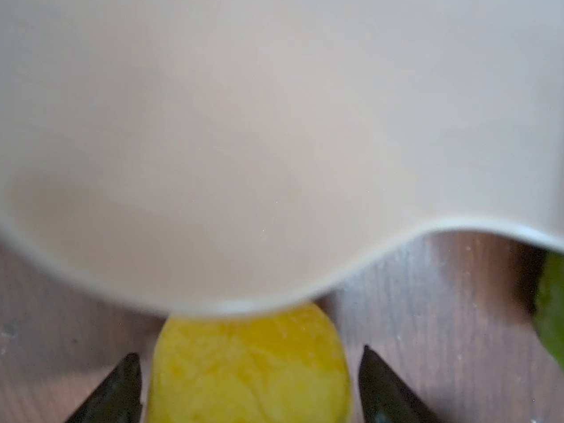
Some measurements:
1. Under 0.02 metres from my fingertips to the yellow fruit at pixel 248,383?
No.
